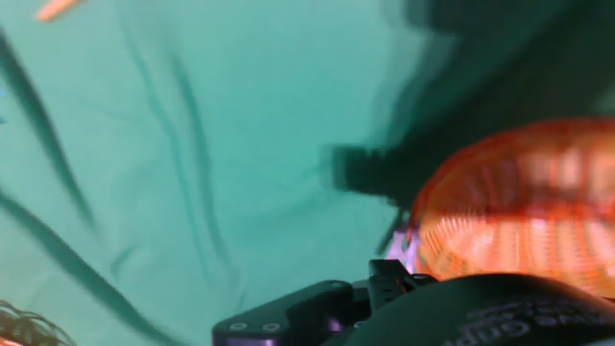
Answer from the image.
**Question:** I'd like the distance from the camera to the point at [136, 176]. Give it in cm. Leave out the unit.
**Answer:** 34.0

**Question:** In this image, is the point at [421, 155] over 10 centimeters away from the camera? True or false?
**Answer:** True

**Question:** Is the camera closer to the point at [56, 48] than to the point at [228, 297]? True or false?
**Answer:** True

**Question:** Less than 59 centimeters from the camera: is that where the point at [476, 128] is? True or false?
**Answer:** True

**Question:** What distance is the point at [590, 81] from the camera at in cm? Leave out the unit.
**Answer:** 29.7

